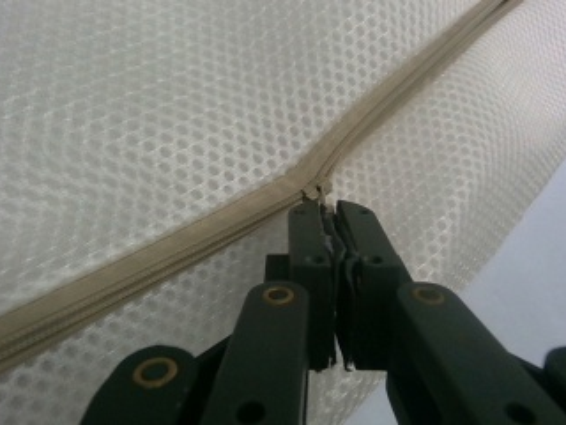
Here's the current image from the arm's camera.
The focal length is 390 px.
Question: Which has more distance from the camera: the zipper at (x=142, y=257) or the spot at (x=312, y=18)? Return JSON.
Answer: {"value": "spot at (x=312, y=18)"}

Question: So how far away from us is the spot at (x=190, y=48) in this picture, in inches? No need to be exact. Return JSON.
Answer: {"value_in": 5}

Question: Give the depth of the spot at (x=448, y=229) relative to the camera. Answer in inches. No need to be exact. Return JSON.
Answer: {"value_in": 5}

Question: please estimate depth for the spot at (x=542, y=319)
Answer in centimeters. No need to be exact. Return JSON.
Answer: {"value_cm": 15}

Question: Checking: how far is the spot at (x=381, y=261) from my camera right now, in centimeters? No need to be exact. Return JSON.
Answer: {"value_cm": 7}

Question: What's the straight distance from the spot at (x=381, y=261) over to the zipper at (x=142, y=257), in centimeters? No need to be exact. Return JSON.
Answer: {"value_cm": 5}

